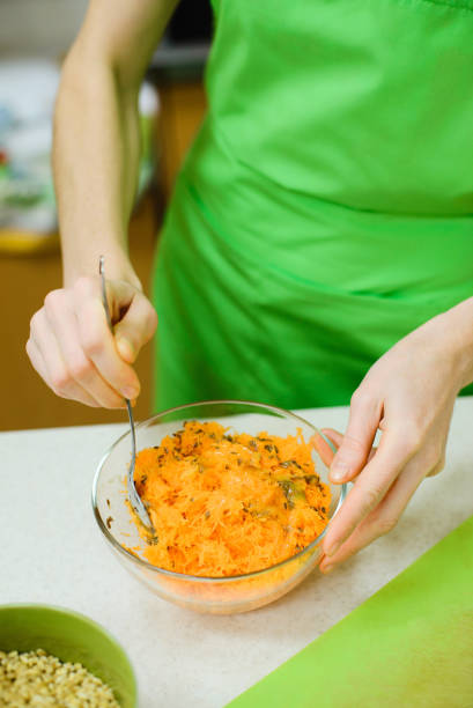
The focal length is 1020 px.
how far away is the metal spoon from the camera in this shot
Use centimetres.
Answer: 66.7 cm
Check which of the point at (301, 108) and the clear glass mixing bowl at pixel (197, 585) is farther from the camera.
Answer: The point at (301, 108)
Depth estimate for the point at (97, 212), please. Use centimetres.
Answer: 75.4 cm
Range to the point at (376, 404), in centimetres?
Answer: 64.4 cm
